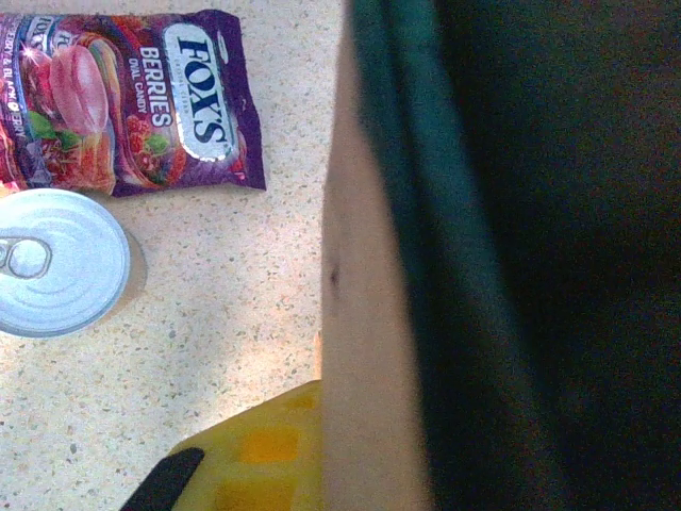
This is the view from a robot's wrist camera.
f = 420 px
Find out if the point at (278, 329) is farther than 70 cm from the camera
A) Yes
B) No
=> B
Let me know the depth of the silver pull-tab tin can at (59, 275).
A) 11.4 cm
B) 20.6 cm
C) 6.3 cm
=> B
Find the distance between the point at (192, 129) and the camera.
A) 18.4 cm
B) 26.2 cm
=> B
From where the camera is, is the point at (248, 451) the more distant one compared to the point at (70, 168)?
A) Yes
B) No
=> B
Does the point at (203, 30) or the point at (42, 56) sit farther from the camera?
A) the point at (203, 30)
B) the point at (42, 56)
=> A
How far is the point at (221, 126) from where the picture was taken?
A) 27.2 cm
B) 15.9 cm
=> A
